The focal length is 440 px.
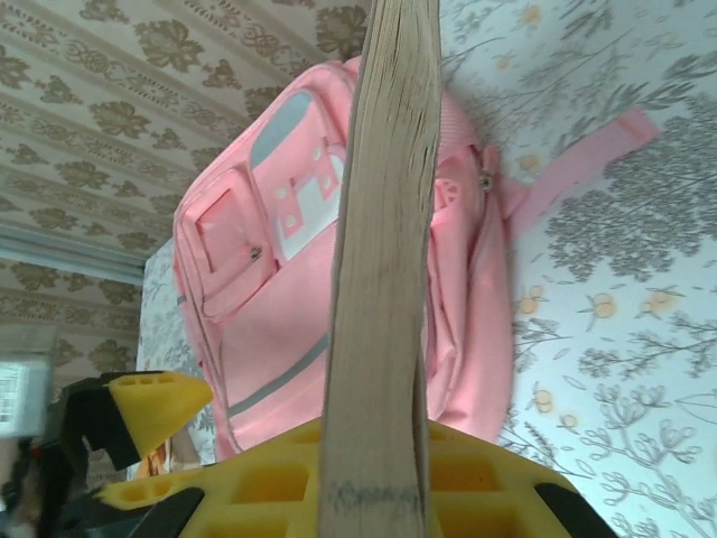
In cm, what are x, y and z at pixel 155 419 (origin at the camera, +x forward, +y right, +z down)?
(28.8, -13.7, 10.0)

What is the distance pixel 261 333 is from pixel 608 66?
0.340m

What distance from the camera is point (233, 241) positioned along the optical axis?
47.0cm

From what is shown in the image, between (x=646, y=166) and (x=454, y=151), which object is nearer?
(x=646, y=166)

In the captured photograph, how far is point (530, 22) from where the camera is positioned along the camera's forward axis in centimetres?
34.9

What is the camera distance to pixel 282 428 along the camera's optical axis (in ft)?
1.149

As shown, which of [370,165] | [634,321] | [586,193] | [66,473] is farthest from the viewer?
[586,193]

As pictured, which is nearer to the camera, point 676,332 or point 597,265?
point 676,332

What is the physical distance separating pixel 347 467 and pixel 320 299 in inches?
12.04

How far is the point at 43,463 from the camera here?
0.217m

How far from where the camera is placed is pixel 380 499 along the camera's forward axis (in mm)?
51

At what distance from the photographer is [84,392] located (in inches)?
10.47

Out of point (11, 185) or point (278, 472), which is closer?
point (278, 472)

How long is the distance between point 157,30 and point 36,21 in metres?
0.116

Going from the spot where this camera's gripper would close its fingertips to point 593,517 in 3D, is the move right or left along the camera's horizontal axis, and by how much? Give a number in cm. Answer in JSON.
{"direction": "right", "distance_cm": 2.8}

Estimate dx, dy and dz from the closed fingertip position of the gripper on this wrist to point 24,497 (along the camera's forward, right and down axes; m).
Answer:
(0.105, -0.155, 0.069)

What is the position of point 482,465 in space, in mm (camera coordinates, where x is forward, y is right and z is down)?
(69, 19, 31)

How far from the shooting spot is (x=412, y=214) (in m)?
0.062

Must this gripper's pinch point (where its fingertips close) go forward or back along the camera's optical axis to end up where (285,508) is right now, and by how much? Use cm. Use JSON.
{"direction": "back", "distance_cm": 3.5}

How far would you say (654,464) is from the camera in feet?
0.749

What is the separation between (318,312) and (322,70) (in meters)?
0.241

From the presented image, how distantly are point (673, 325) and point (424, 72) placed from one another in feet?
0.797

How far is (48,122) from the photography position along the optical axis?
558 mm

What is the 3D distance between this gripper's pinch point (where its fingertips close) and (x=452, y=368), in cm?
19.7

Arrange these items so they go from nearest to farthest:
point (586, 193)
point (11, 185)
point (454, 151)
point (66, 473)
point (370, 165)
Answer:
point (370, 165) → point (66, 473) → point (586, 193) → point (454, 151) → point (11, 185)

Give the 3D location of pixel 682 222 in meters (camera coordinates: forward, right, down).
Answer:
(0.245, 0.182, -0.026)

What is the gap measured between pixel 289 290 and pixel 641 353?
260 mm
